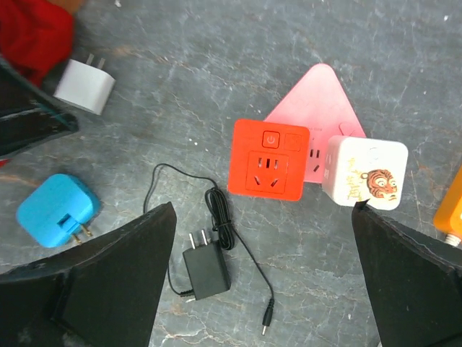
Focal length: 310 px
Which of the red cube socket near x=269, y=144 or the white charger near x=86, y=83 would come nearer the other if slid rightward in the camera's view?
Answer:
the white charger
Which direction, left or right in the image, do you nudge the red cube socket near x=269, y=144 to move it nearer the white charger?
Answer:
left
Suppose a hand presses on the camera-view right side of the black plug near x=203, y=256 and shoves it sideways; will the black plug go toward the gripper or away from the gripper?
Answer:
away from the gripper
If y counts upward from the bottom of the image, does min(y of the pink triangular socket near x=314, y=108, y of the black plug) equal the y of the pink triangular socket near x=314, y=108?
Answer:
no
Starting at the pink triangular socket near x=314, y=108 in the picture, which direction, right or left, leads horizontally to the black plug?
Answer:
left
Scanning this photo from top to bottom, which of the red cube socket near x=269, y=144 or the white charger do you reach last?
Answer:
the red cube socket
